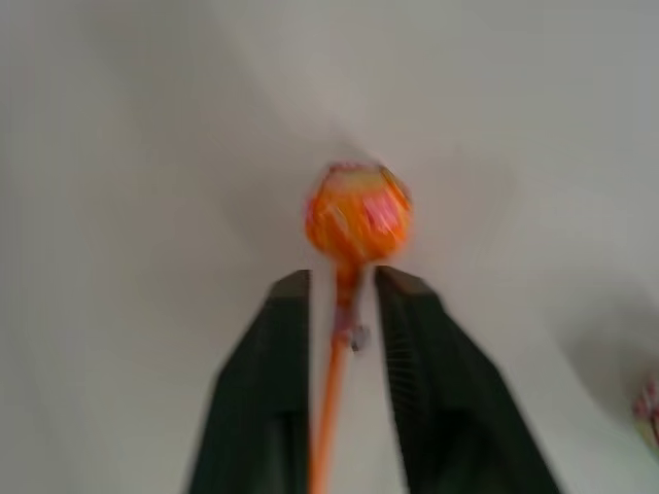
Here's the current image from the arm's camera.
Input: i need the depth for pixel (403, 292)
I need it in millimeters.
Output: 79 mm
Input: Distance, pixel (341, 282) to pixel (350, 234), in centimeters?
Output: 1.6 cm
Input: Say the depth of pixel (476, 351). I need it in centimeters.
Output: 6.9 cm
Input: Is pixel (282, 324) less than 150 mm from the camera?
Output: yes
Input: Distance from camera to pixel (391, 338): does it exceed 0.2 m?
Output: no
